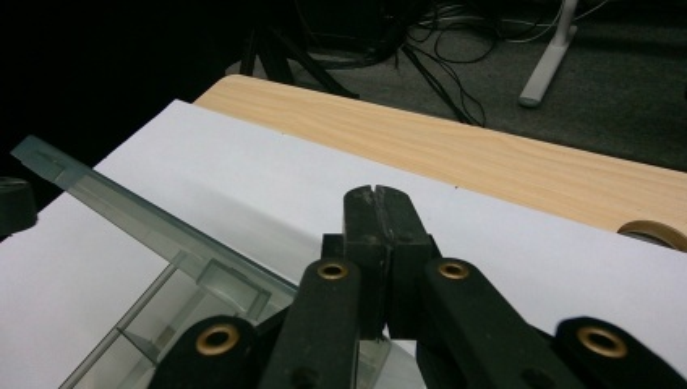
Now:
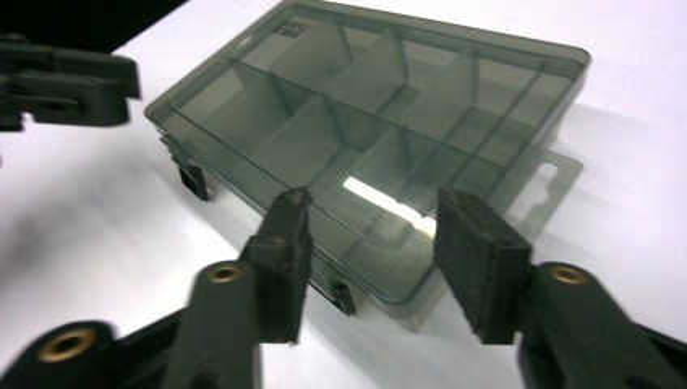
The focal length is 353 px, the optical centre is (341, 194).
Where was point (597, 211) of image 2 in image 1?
out of view
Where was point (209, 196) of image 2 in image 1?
out of view
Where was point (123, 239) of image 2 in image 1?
out of view
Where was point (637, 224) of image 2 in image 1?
out of view
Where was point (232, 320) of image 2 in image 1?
on the gripper
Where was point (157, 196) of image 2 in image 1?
out of view
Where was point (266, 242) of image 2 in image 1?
on the gripper
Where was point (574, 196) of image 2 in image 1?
out of view
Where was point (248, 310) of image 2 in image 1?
on the gripper
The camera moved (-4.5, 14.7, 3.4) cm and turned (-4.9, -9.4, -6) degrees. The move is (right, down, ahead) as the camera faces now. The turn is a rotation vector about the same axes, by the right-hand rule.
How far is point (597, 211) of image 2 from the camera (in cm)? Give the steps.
In image 1: out of view, so can't triangulate
Depth: about 15.1 cm
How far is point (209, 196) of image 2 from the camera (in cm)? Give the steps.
In image 1: out of view, so can't triangulate
Depth: about 22.0 cm
